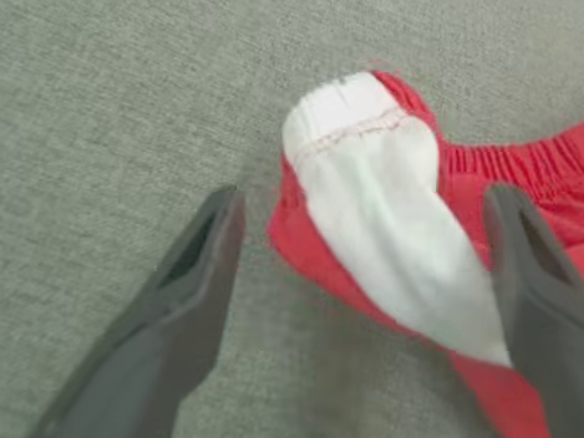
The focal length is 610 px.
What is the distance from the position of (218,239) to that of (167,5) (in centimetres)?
10.2

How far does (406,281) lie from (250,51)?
97mm

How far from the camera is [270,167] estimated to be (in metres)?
0.156

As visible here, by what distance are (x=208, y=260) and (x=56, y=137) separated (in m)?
0.069

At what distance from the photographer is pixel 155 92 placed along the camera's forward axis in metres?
0.156

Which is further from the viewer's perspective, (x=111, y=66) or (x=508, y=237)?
(x=111, y=66)

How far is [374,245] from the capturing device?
0.106 metres

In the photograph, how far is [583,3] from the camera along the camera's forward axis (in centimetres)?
28.6

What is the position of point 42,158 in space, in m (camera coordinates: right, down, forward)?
(-0.055, -0.014, 0.138)

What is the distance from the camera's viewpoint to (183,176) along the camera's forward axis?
14.7 centimetres

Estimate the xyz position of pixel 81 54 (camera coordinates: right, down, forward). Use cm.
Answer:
(-5.2, -4.2, 15.4)

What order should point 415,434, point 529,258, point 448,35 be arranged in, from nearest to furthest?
point 529,258 < point 415,434 < point 448,35

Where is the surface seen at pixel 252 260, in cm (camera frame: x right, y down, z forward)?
(-0.9, 0.9, 14.2)

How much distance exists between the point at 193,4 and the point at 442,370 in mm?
123

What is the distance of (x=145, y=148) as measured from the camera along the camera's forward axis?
5.79 inches

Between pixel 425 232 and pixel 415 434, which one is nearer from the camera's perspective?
pixel 425 232

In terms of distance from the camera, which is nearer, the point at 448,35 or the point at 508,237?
the point at 508,237

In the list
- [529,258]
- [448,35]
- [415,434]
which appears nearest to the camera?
[529,258]

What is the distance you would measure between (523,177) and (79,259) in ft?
0.398

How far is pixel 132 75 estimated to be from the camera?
0.156 meters

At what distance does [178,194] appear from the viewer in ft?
0.474

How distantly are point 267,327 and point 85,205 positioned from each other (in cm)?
4.8

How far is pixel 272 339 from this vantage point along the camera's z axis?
0.136 meters
